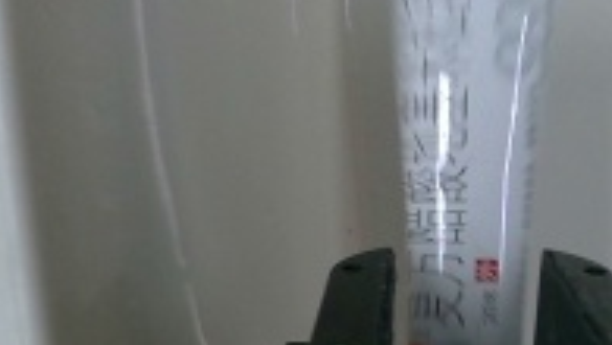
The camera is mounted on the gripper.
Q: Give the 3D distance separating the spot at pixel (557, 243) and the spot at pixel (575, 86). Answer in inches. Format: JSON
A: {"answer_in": 1.6}
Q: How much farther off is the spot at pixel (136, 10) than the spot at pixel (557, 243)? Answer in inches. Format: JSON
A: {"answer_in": 1.2}
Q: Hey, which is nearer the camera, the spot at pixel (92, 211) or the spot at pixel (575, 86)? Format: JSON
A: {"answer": "spot at pixel (575, 86)"}
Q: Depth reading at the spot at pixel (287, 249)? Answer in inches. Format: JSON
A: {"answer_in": 7.6}
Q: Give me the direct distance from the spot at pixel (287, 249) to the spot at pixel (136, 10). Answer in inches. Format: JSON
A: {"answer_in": 3.1}
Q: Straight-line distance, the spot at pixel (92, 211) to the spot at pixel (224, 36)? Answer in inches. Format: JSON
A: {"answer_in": 2.5}
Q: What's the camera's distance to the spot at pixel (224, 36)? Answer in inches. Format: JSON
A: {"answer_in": 7.8}
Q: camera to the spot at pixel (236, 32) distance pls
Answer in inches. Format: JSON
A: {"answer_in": 7.8}
